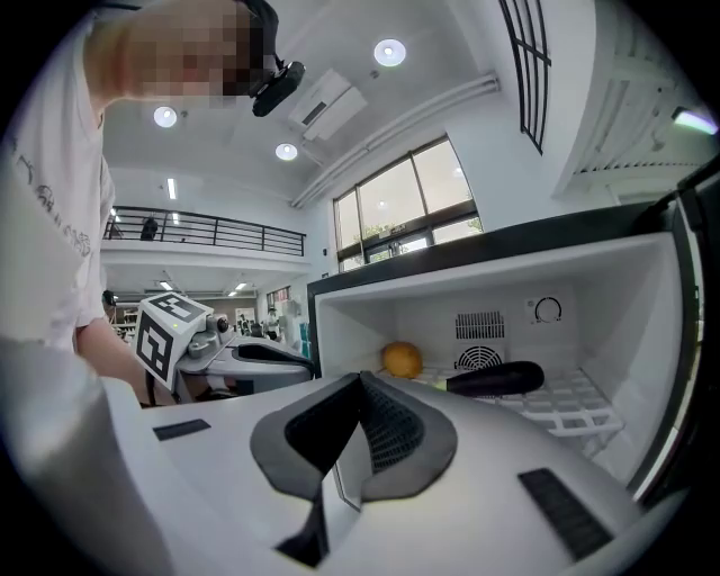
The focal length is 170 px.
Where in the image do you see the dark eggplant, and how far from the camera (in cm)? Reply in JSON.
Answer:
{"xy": [495, 380], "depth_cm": 16.1}

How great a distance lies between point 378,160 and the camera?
348.1 centimetres

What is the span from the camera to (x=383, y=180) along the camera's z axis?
12.069 feet

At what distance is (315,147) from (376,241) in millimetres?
2927

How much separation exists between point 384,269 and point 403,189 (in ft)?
12.919

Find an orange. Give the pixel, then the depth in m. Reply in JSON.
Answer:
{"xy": [402, 361], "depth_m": 0.266}

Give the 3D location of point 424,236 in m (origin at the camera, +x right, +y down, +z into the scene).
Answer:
(1.245, -0.999, 3.119)

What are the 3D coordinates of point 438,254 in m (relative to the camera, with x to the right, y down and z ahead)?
(0.062, -0.026, 0.127)

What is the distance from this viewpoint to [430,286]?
5.87 inches

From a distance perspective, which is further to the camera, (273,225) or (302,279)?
(302,279)

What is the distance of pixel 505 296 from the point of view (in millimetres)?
238

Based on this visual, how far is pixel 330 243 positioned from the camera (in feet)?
14.222

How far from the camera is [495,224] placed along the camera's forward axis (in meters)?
2.091

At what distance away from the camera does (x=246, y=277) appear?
456.8 centimetres

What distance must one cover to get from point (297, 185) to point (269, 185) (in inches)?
36.48

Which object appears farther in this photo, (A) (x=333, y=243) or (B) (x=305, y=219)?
(B) (x=305, y=219)

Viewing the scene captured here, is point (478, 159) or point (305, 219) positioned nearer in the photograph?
point (478, 159)

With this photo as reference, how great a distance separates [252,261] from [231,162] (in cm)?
269.0

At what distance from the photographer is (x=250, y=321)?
525.9 centimetres
